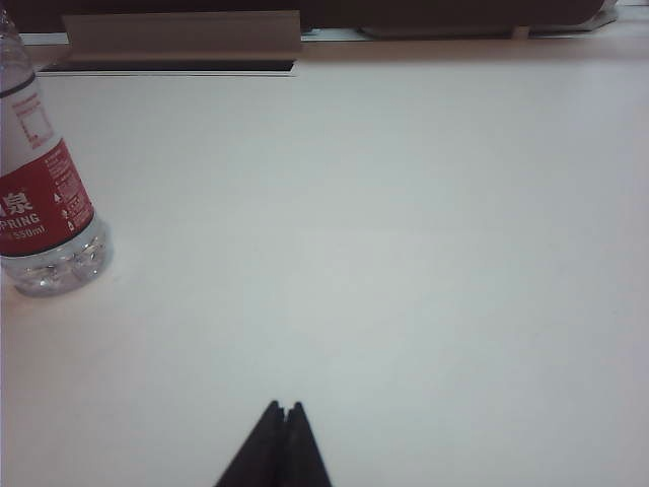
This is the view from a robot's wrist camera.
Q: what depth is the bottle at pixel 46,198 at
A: 26.5 centimetres.
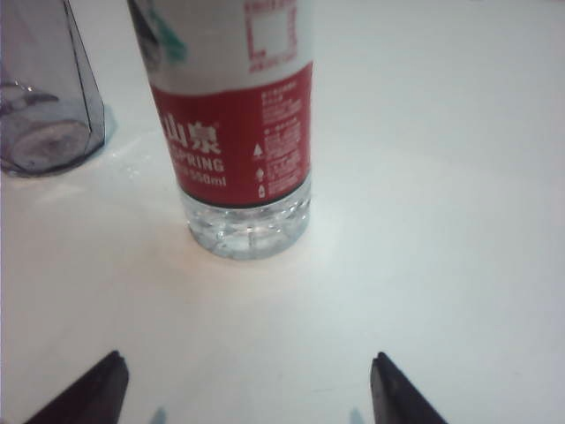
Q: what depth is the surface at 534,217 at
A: 21.1 centimetres.
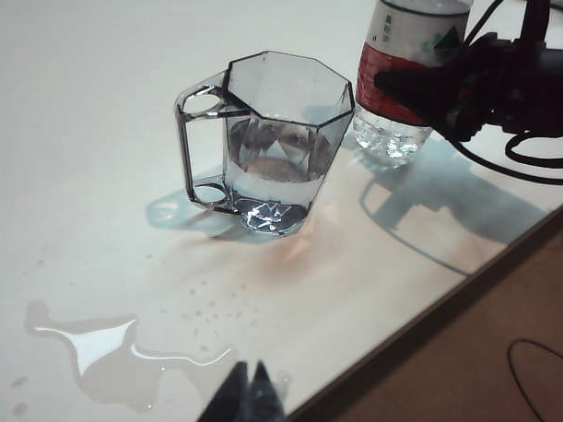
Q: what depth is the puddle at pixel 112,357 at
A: 23.1 centimetres.
